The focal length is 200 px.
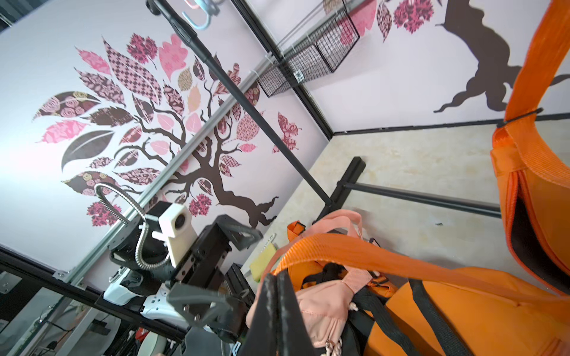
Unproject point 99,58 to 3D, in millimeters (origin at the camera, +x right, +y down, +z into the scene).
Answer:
(-533, -314, 595)

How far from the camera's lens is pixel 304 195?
82.7cm

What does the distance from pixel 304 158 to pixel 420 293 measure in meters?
0.714

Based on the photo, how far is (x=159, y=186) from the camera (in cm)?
67.6

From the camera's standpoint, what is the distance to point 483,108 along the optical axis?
532 millimetres

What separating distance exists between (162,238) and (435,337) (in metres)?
0.410

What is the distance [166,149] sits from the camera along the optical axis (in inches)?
27.49

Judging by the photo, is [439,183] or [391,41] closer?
[439,183]

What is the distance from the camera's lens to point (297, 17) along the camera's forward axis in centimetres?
68.4

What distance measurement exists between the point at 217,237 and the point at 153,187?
0.473m

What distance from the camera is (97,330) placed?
0.748 meters

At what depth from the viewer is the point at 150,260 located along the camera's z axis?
1.020 feet

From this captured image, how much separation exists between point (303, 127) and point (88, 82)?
0.780 meters

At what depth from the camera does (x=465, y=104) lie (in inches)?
21.78

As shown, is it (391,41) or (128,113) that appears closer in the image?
(391,41)

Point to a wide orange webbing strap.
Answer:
(355,249)

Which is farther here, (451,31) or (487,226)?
(451,31)

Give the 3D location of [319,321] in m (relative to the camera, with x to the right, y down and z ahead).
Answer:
(0.077, 0.255, 0.363)
